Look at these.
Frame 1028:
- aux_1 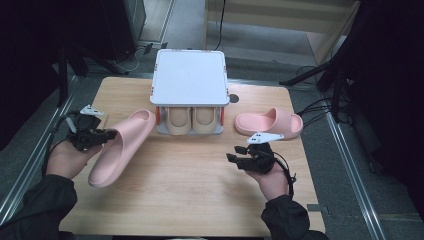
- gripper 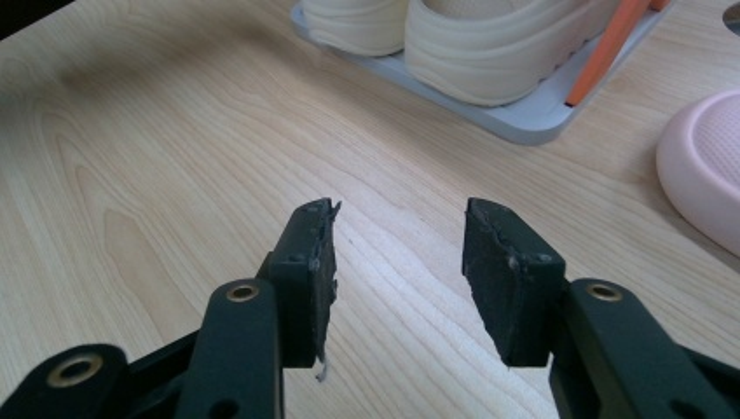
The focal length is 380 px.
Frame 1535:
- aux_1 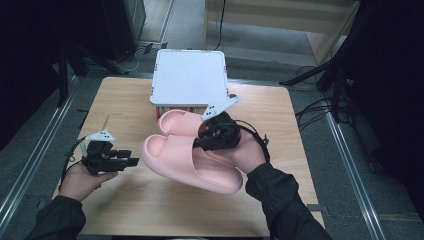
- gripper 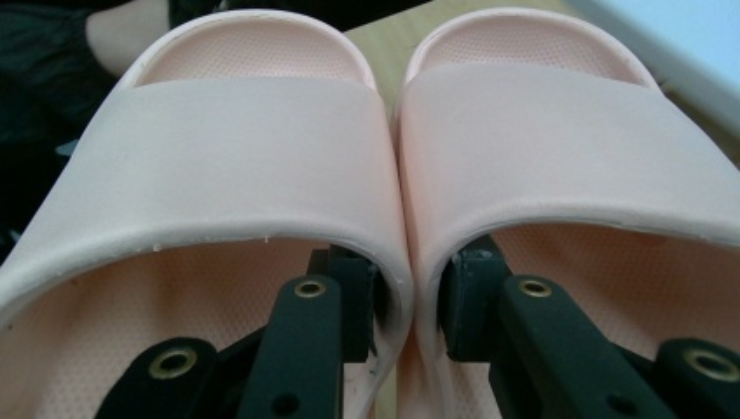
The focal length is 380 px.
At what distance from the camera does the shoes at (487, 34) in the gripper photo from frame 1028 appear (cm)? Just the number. 19.0
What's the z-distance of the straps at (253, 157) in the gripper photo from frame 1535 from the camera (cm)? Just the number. 8.0
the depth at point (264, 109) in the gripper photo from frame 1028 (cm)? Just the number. 27.8
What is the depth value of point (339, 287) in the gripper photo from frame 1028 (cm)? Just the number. 19.5
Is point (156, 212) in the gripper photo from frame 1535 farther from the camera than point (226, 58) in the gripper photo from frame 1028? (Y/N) N
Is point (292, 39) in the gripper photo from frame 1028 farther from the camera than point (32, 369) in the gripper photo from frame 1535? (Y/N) Y
